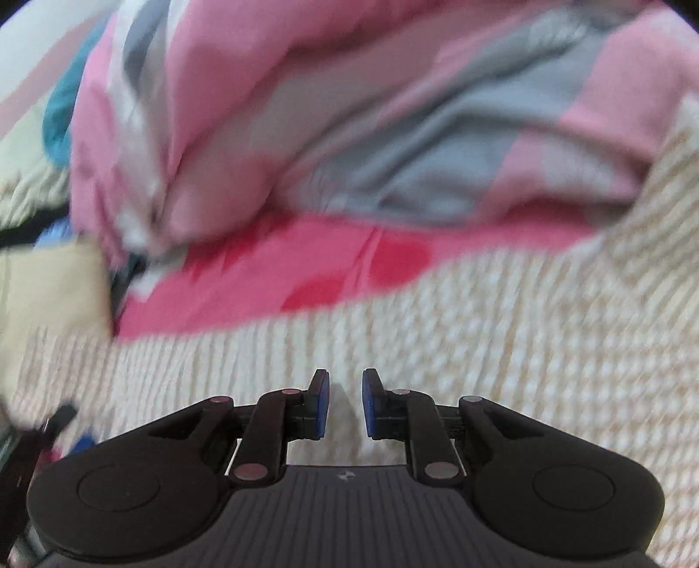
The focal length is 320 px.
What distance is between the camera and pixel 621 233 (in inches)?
5.49

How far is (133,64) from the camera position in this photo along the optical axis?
128mm

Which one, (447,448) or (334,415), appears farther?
(334,415)

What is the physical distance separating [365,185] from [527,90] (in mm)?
126

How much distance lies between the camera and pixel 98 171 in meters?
0.213

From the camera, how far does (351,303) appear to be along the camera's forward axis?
205mm

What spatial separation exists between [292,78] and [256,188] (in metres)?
0.100

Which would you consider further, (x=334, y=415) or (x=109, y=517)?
(x=334, y=415)

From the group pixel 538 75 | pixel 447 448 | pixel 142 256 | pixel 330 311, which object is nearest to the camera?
pixel 447 448

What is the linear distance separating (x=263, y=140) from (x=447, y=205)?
127 mm

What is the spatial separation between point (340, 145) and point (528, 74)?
0.130 metres

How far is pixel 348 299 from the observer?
0.209m

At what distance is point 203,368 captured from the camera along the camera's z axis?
0.217 m

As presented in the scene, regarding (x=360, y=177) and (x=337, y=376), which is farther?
(x=360, y=177)

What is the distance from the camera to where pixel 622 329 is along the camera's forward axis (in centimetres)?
12.4

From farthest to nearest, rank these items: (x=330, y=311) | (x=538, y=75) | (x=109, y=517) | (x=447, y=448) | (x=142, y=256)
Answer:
(x=142, y=256)
(x=330, y=311)
(x=538, y=75)
(x=447, y=448)
(x=109, y=517)

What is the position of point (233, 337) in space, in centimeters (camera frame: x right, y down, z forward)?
(-8.1, 2.9, 22.2)

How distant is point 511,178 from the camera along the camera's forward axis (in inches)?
6.25

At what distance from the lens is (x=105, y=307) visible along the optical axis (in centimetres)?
29.6

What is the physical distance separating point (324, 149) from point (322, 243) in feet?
0.228

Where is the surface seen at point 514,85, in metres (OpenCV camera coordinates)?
(0.091, -0.115, 0.134)

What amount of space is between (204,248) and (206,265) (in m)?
0.024

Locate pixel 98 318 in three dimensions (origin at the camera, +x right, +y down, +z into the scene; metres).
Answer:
(-0.274, 0.023, 0.283)
